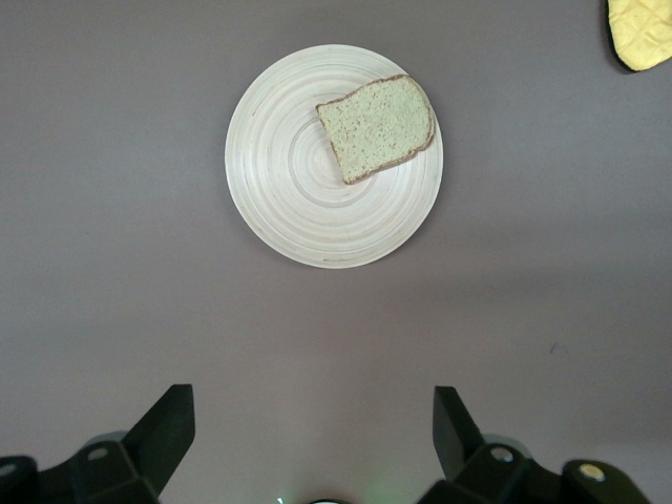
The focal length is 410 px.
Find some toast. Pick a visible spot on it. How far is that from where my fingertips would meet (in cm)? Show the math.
Where the fingertips would meet: pixel (313, 410), depth: about 16.4 cm
Toast: pixel (376, 128), depth: about 55.3 cm
Ahead = object depth - fingertip depth = 55.3 - 16.4 = 38.9 cm
Right of the fingertips: about 6.1 cm
Down from the fingertips: about -23.6 cm
Total distance = sqrt(ahead^2 + right^2 + down^2) = sqrt(38.9^2 + 6.1^2 + (-23.6)^2) = 45.9 cm
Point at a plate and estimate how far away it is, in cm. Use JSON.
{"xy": [295, 189], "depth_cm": 59.8}
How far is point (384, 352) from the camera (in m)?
0.646
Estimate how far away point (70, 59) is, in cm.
58.4
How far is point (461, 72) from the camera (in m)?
0.575
